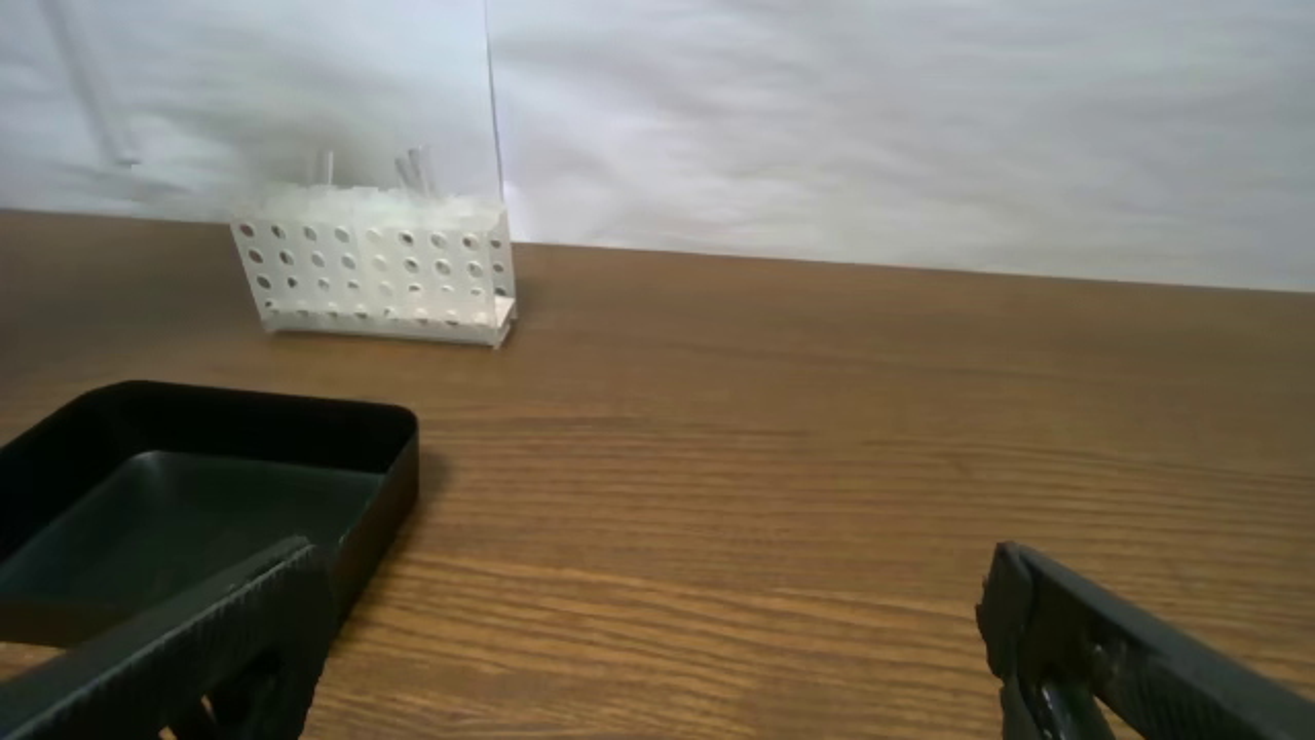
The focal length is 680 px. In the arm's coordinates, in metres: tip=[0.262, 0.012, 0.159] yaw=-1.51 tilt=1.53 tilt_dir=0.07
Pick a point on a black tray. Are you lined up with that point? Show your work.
Black tray: at (391, 484)
Where the gripper would land if lowered straight down: below the picture
Offset right in the picture ≈ -0.122 m
Offset up in the picture ≈ 0.167 m
Picture right, in the arm's axes = (cos(yaw), sin(yaw)) = (cos(-1.51), sin(-1.51)) = (0.061, -0.998)
Picture up, in the arm's axes = (-sin(yaw), cos(yaw)) = (0.998, 0.061)
Move = offset right × picture right + offset up × picture up = -0.122 × (0.061, -0.998) + 0.167 × (0.998, 0.061) = (0.159, 0.132) m
New position = tip + move = (0.262, 0.012) + (0.159, 0.132) = (0.421, 0.144) m
Length of the move = √(0.159² + 0.132²) = 0.207 m
Lined up (within 0.02 m)? 0.207 ≥ 0.02, so no
